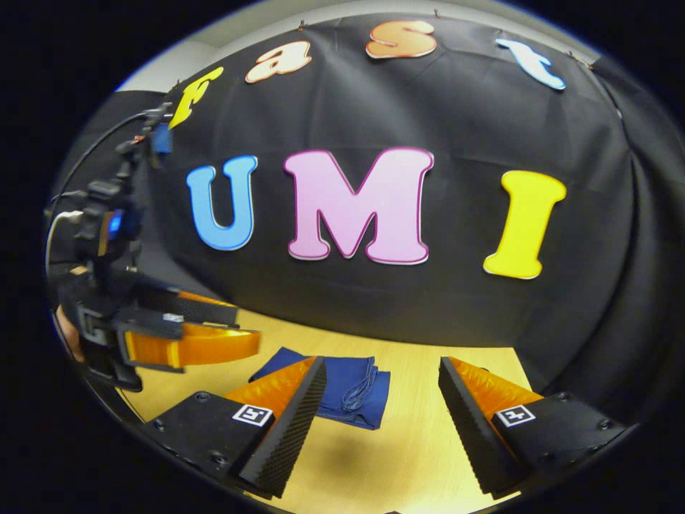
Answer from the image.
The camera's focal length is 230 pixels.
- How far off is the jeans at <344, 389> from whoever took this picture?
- The camera is 46 centimetres from the jeans at <344, 389>.
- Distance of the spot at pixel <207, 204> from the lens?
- Around 69 centimetres.
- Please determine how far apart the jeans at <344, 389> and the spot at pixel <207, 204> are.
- My estimate is 77 centimetres.
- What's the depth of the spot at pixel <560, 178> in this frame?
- Depth: 31 centimetres.
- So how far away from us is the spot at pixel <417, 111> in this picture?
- 39 centimetres, roughly.
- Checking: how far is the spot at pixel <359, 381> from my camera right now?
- Roughly 49 centimetres from the viewpoint.
